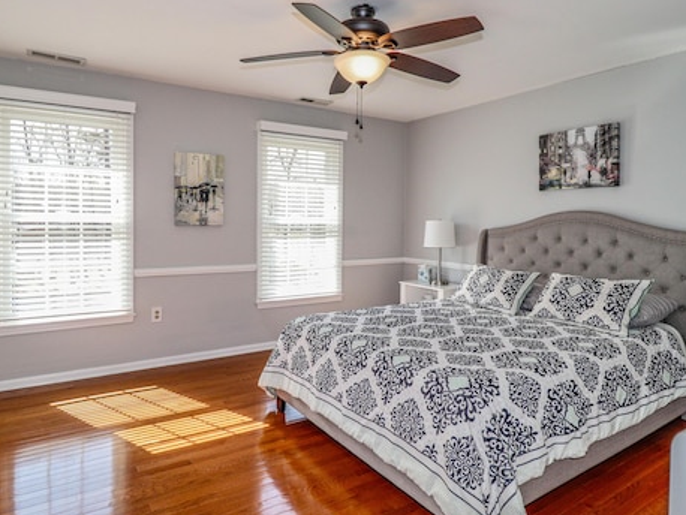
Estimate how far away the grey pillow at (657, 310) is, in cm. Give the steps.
Edges: (630, 327), (669, 297)
Actual span ≈ 31.6 cm
Span in the image = √((669 − 630)² + (327 − 297)²) = 49 px
Focal length ≈ 480 px
Distance from the camera = focal length × actual span / span in the image = 480 × 31.6 / 49 = 309.6 cm
